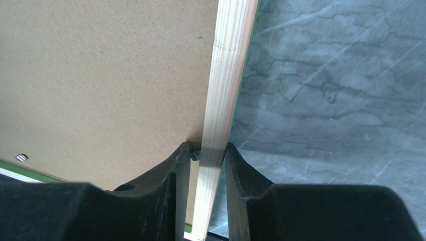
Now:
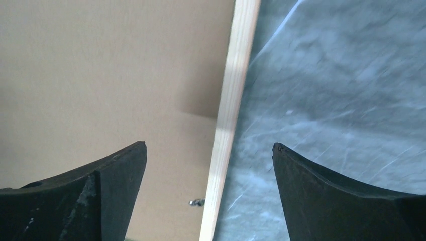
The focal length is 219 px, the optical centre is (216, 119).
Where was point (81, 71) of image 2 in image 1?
out of view
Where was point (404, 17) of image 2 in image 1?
out of view
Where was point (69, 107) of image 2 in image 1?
out of view
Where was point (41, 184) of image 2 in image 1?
on the gripper
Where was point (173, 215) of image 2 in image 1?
hidden
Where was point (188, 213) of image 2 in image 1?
hidden
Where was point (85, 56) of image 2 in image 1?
out of view
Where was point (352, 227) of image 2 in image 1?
on the gripper
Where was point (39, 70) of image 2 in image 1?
out of view
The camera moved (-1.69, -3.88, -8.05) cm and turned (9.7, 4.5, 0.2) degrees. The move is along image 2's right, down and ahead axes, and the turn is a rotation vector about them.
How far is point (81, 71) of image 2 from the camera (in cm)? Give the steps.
Same point in image 1: out of view, so can't triangulate
Estimated depth ~ 19.7 cm
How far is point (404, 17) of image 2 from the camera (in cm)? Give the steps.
Same point in image 1: out of view, so can't triangulate
Estimated depth ~ 13.5 cm
